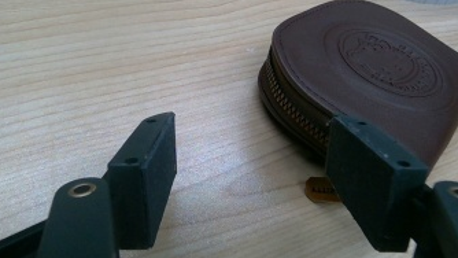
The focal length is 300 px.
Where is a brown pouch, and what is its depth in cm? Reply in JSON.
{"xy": [357, 65], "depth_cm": 13.0}
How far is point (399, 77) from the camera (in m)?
0.131
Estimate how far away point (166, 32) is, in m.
0.169
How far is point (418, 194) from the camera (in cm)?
6.7
